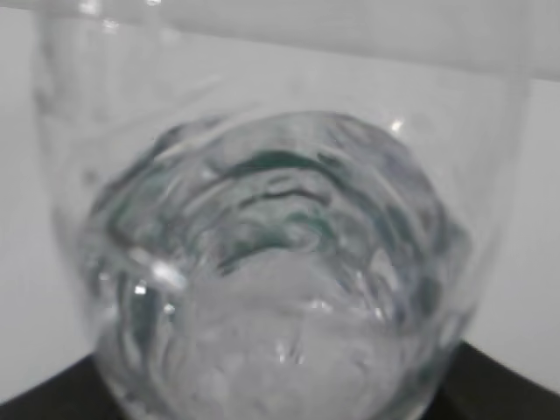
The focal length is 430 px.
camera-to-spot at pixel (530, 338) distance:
20.5 centimeters.
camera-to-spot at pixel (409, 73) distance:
41.7 centimeters.
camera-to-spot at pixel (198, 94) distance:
38.5 centimeters.
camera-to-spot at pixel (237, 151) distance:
31.6 centimeters.
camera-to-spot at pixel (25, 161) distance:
30.7 centimeters.
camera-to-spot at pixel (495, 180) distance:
29.6 centimeters.
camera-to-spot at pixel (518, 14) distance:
38.6 centimeters.
